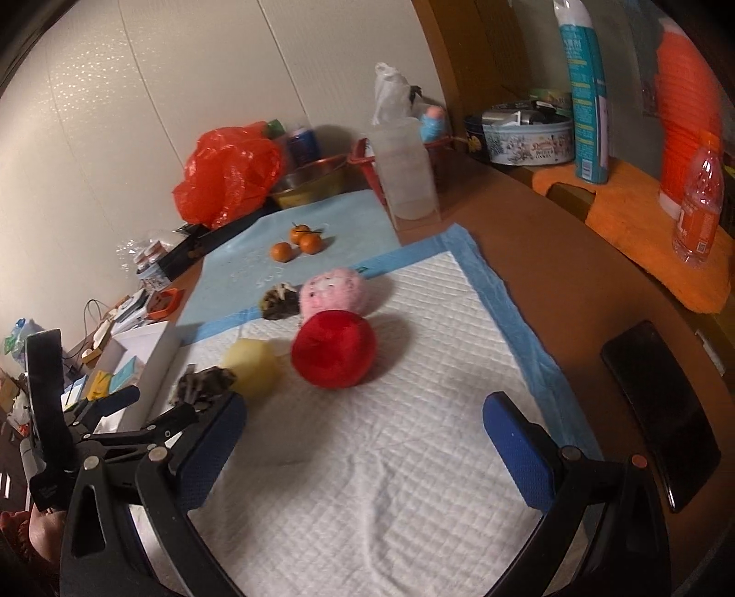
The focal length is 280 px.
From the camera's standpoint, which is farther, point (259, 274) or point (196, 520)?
point (259, 274)

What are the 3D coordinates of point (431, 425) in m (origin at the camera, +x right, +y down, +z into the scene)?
(0.048, 0.084, 0.191)

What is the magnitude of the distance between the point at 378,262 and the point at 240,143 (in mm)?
395

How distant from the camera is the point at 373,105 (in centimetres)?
62.6

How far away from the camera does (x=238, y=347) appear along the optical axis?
26.8 centimetres

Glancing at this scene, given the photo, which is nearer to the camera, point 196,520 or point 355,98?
point 196,520

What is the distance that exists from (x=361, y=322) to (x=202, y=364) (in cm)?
23.7

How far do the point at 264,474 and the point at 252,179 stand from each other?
1.648 ft

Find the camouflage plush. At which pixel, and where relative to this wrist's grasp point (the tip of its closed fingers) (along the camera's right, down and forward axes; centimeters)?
[201,387], offset (-14.0, 2.9, 7.6)

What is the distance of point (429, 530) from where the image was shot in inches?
5.38

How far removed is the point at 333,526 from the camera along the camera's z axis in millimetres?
154

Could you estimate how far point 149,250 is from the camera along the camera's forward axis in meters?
0.537

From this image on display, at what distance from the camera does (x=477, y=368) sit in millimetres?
211

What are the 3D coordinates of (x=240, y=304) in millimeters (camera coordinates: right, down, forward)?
(-183, -8, 389)

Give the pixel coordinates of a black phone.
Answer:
(662, 408)

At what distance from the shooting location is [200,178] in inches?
18.79

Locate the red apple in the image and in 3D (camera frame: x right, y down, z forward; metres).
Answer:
(333, 348), at (-0.024, 0.029, 0.215)

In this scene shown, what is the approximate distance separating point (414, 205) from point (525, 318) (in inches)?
9.18

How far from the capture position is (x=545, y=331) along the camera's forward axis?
209 mm

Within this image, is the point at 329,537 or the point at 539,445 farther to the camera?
the point at 329,537
